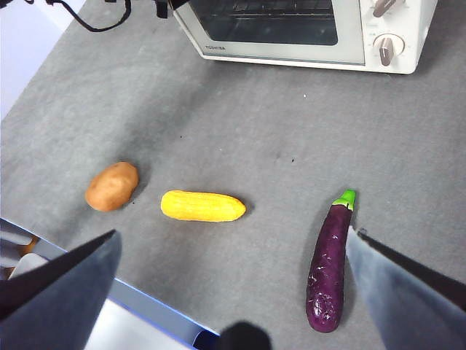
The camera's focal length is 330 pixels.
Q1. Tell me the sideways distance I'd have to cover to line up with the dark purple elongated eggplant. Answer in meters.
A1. Right: 0.104 m

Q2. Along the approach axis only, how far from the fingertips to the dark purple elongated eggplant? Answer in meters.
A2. 0.204 m

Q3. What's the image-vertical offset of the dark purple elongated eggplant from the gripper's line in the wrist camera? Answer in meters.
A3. Down: 0.149 m

